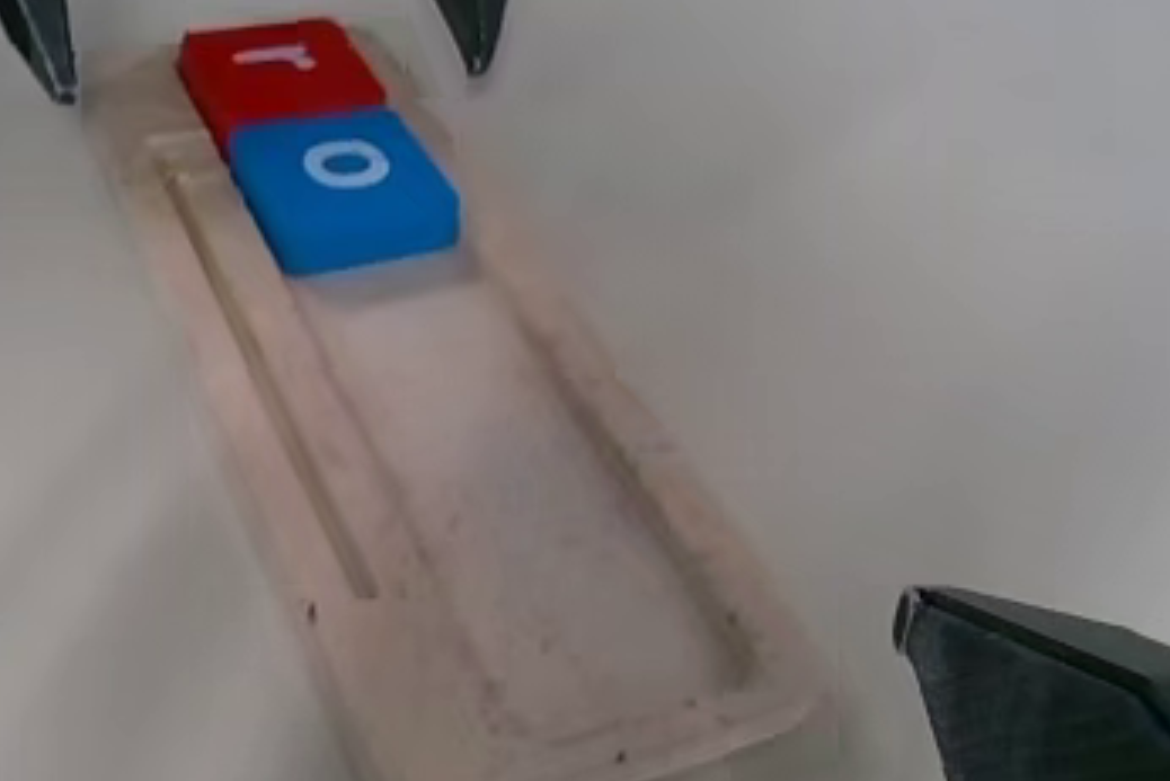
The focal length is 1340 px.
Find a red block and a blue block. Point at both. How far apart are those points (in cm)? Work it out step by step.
Red block: pixel (275, 72), depth ≈ 27.1 cm
Blue block: pixel (343, 191), depth ≈ 24.6 cm
Difference in the image plane ≈ 3.4 cm
Depth difference = 27.1 − 24.6 = 2.5 cm
Straight-line distance = √(difference in the image plane² + depth difference²) = √(3.4² + 2.5²) = 4.2 cm
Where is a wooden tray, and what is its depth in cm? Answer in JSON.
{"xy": [546, 630], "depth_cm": 18.6}
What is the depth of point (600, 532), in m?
0.199
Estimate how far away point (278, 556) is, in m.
0.195
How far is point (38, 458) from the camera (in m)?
0.207
